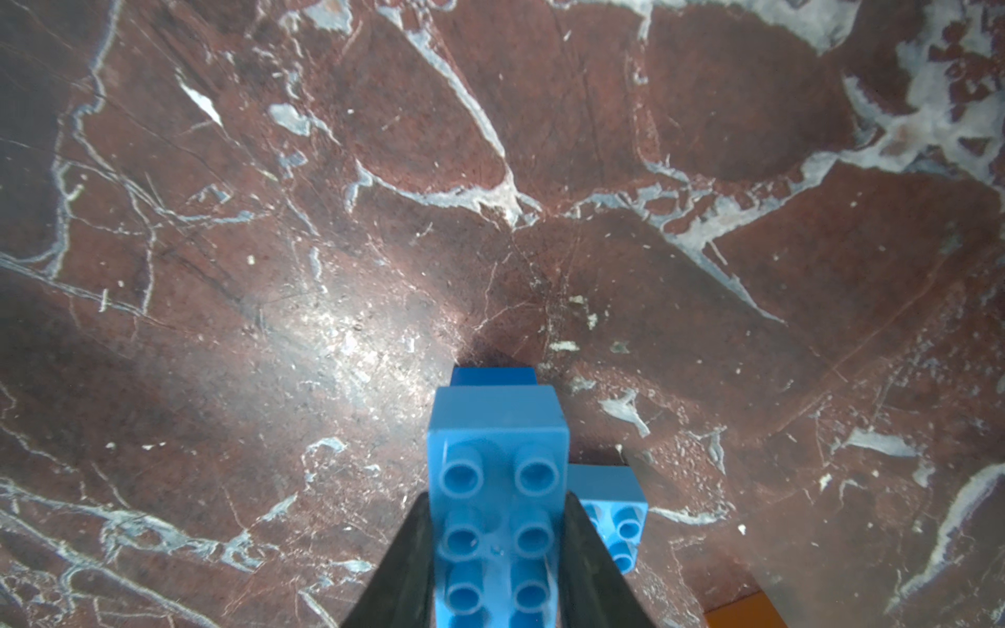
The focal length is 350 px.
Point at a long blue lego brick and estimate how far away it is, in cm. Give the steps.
Position in the image: (497, 439)
Opposite edges: (431, 506), (563, 506)
Size in pixels = 563 - 431 = 132 px
Physical size ~ 3.0 cm
Depth = focal length * physical size / size in pixels = 350 * 3.0 / 132 = 8.0 cm
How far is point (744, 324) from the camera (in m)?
0.136
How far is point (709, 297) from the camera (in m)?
0.132
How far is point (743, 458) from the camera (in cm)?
15.3
